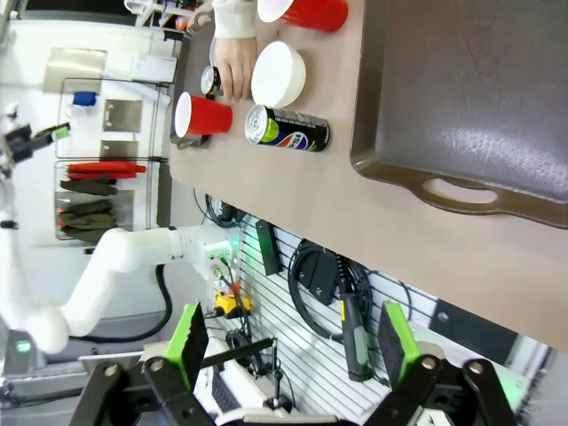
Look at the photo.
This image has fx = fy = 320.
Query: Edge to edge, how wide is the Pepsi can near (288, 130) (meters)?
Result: 0.048 m
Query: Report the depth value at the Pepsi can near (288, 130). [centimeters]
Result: 40.6 cm
